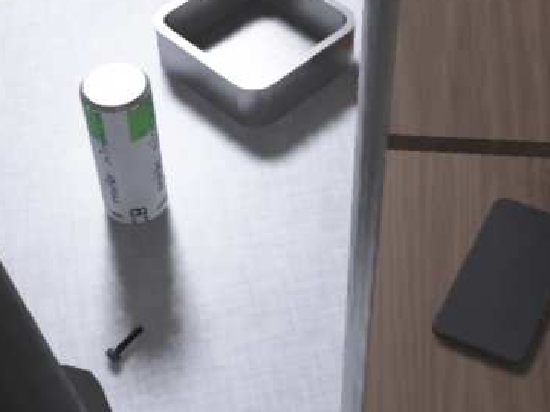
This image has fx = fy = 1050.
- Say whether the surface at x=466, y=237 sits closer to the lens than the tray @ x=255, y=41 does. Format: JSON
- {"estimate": true}
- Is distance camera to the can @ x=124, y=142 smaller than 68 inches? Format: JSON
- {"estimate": true}
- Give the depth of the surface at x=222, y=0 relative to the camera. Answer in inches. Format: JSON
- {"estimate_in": 39.8}
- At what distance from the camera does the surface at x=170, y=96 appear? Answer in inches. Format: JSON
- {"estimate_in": 37.7}
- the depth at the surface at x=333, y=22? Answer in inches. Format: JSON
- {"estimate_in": 38.4}
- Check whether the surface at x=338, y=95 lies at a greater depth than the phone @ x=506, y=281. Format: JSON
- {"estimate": true}
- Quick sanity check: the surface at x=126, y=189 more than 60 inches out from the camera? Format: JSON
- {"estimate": false}
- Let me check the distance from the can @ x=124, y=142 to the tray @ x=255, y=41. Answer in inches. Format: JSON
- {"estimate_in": 10.2}
